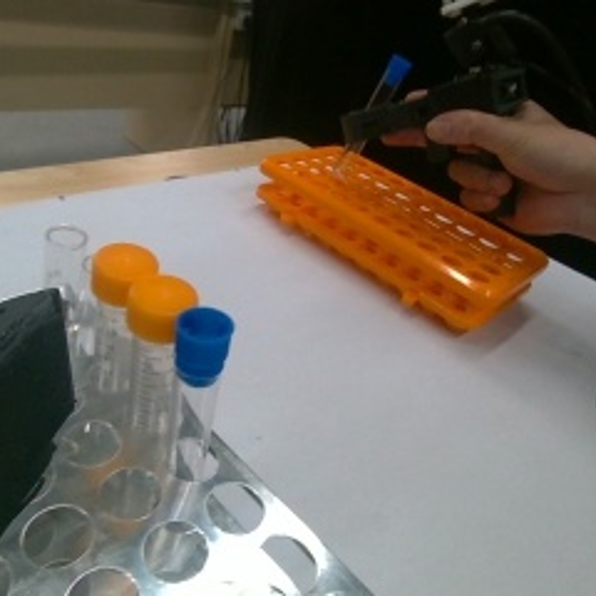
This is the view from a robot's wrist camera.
<question>How big is the blue cap located at <202, 324> along its longest side? Answer in centimeters. Number only.</question>
<answer>2.2</answer>
<question>Which is nearer to the camera, would you say: the blue cap located at <202, 324> or the orange rack located at <458, 266>?</question>
<answer>blue cap</answer>
<question>The blue cap located at <202, 324>: how wide? Answer in centimeters. Number only.</question>
<answer>1.4</answer>
